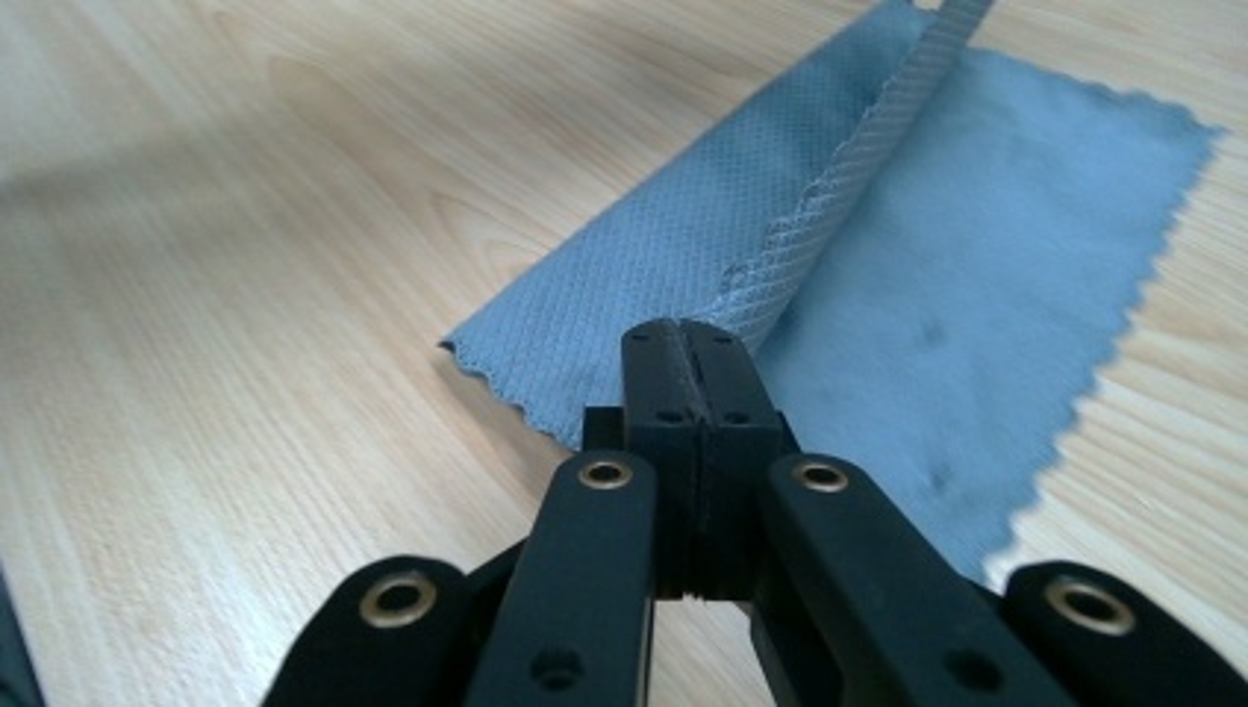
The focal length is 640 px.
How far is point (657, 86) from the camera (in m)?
0.25
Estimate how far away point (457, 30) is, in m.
0.28
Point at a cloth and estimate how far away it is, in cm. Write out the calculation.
Pixel: (908, 222)
Opposite edges: (665, 165), (1086, 388)
Span in the image = sqrt((1086 - 665)^2 + (388 - 165)^2) = 476 px
Physical span: about 13.8 cm
Depth = focal length * physical span / span in the image = 640 * 13.8 / 476 = 18.6 cm
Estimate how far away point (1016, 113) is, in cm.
23.8
